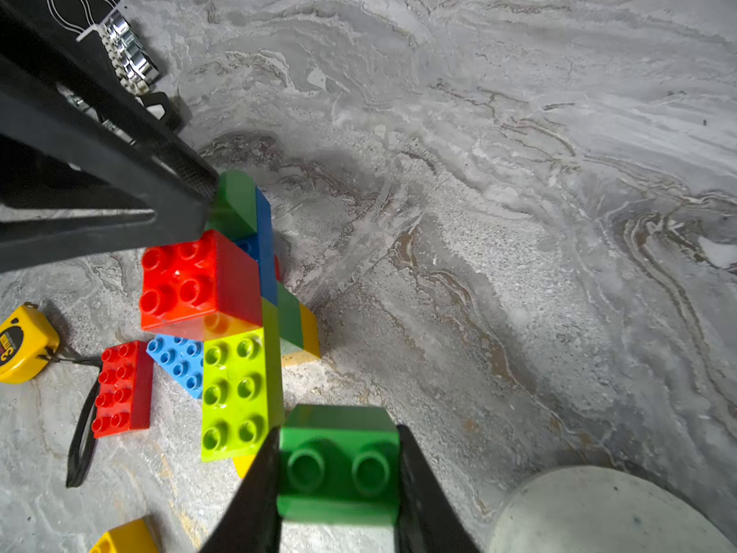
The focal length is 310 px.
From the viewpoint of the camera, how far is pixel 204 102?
35.6cm

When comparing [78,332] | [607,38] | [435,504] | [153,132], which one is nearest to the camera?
[435,504]

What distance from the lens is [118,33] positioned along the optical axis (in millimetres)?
408

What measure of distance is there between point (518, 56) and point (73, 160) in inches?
13.96

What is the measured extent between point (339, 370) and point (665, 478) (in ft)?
0.617

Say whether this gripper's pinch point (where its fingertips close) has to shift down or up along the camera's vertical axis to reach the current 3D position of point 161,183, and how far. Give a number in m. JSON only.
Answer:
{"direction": "up", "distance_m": 0.076}

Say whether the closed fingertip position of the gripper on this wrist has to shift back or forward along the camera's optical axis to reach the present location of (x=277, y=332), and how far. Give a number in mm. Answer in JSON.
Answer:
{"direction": "forward", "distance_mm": 52}

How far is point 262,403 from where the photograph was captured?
12.3cm

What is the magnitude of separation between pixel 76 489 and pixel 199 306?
247 mm

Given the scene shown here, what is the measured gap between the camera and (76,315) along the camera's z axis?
27.7 centimetres

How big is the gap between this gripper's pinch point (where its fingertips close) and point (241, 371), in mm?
57

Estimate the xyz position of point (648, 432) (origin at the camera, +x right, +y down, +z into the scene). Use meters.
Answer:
(0.156, 0.081, 0.193)

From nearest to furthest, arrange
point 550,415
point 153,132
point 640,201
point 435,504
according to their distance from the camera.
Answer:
point 435,504, point 153,132, point 550,415, point 640,201

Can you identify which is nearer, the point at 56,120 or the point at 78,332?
the point at 56,120

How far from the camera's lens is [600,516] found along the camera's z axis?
17.5cm

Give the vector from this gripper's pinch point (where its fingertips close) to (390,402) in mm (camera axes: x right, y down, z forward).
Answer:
(22, 31, 119)

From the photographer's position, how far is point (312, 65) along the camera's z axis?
347 millimetres

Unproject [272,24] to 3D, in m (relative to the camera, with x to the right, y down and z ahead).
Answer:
(-0.126, -0.306, 0.387)

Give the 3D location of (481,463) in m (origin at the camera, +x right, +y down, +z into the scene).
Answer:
(0.066, 0.105, 0.197)

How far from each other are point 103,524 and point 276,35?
0.488 m

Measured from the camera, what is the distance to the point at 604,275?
225 millimetres

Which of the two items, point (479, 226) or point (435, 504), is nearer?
point (435, 504)

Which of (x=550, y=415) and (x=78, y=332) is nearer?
(x=550, y=415)

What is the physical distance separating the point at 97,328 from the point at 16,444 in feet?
0.347

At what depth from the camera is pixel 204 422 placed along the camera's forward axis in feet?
0.404

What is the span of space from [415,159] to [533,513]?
0.243m

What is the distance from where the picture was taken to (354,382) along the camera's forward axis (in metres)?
0.223
